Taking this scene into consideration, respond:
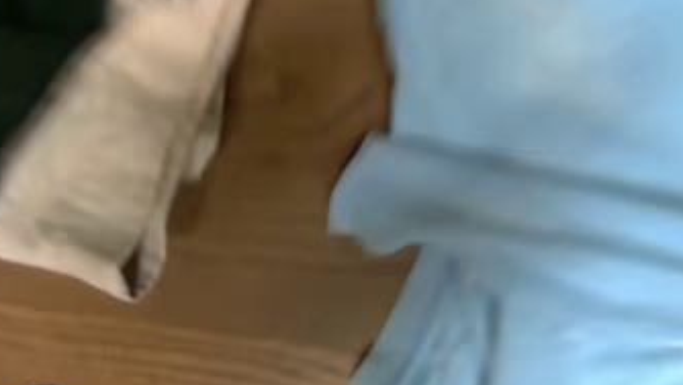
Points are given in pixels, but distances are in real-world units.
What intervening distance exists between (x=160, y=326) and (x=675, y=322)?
23.4 centimetres

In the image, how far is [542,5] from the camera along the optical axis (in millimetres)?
259

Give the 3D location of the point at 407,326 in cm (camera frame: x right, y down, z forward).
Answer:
(3.0, 6.0, 29.8)

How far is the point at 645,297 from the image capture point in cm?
27.5

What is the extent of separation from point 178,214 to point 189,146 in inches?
2.66

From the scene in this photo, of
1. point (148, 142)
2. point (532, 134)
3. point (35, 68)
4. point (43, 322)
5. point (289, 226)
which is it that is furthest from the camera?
point (43, 322)

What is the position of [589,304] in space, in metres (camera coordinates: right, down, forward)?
(0.108, 0.048, 0.280)

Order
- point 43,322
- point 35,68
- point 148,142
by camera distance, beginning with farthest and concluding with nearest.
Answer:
1. point 43,322
2. point 148,142
3. point 35,68

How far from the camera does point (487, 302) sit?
28.9cm

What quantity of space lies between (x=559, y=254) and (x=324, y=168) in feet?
0.354

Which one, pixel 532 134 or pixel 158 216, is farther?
pixel 532 134

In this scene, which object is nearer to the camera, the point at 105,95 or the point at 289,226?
the point at 105,95

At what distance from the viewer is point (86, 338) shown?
1.087 ft

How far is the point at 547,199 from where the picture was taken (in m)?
0.275

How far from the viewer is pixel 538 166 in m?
0.273

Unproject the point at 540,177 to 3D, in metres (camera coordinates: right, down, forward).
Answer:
(0.084, -0.006, 0.273)

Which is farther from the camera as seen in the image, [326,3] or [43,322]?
[43,322]

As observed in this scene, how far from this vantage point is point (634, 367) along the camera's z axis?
28.1 cm

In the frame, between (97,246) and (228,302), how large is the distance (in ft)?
0.278

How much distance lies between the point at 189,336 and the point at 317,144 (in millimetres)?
113

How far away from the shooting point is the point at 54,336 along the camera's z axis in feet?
1.098

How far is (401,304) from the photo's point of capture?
29.7 cm

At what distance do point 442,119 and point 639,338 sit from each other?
0.128 m
